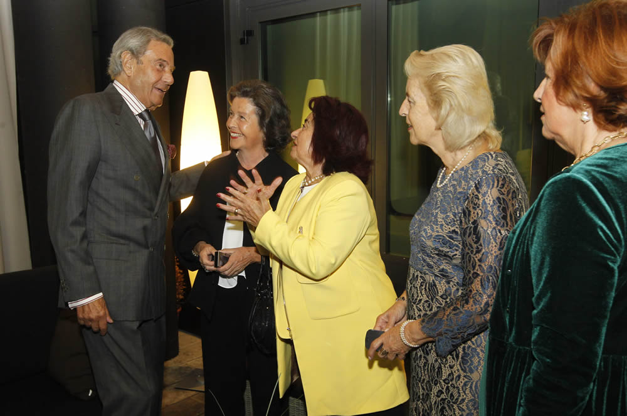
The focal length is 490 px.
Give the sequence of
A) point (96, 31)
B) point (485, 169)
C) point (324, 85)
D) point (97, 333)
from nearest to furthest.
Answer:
point (485, 169), point (97, 333), point (324, 85), point (96, 31)

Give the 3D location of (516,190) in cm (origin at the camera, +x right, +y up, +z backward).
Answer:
(54, 5, -129)

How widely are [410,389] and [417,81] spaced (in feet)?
3.31

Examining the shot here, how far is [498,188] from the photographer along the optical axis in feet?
4.19

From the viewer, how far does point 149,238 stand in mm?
2061

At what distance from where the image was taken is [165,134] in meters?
3.88

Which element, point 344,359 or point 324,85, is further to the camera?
point 324,85

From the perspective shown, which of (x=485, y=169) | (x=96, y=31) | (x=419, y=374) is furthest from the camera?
(x=96, y=31)

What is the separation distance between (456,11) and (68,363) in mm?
3053

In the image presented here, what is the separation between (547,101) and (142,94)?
1699 millimetres

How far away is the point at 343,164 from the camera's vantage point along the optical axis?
71.0 inches

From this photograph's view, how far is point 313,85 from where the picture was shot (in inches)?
151

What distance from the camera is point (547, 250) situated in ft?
2.81

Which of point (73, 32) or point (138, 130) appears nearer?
point (138, 130)

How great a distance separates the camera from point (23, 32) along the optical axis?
3133 mm

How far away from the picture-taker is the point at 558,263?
833mm

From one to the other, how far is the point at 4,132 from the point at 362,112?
2.50m

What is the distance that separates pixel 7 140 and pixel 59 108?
0.54 metres

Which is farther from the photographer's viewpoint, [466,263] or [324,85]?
[324,85]

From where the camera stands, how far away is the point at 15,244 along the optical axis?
349cm

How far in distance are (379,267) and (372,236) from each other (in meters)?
0.12

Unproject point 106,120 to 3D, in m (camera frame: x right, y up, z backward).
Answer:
(-0.82, 0.35, -1.93)

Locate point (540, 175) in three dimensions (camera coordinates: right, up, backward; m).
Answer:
(1.35, 0.19, -2.89)
